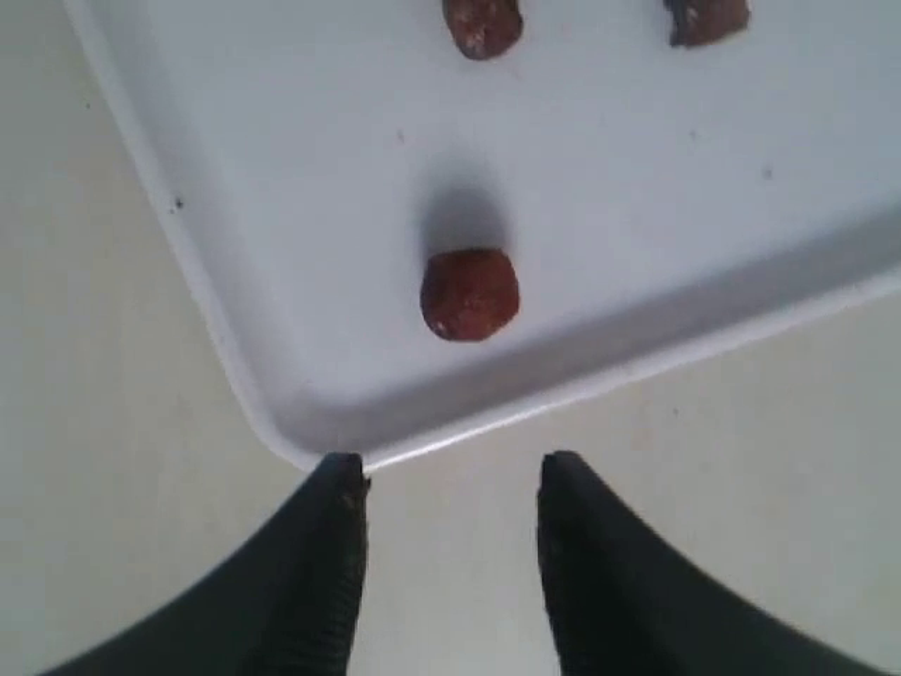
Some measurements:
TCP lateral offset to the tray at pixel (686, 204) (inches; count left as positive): -2.8
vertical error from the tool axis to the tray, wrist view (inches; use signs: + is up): 1.2
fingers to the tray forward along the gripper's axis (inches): 4.1
